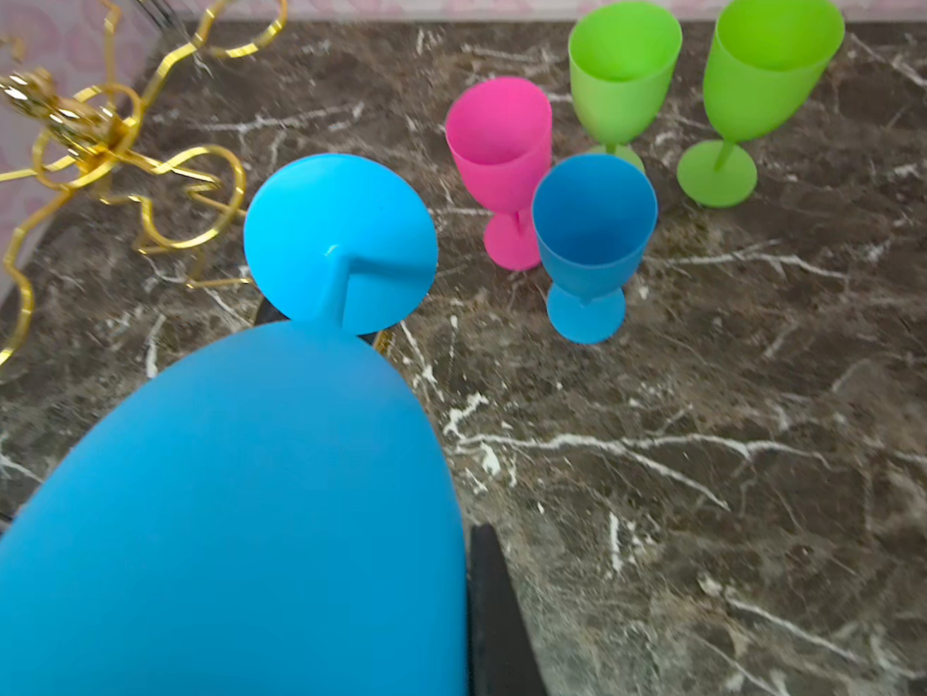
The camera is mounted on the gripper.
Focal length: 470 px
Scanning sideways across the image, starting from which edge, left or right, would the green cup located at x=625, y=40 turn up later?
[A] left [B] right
A
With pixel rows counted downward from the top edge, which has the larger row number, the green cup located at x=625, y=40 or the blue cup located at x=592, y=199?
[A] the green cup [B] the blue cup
B
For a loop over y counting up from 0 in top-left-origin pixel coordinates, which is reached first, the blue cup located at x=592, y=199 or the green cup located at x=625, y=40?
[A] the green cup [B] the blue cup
A
